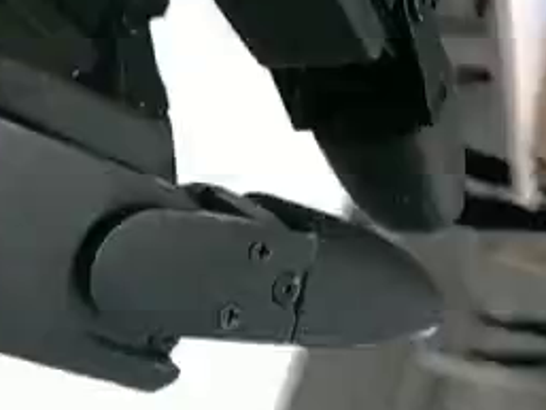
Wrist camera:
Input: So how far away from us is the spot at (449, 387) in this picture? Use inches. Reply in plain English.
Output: 146.9 inches or so.
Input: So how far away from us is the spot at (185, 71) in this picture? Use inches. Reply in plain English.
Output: The spot at (185, 71) sits about 18.4 inches away.
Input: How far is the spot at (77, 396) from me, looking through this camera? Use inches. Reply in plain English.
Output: Depth: 17.2 inches.
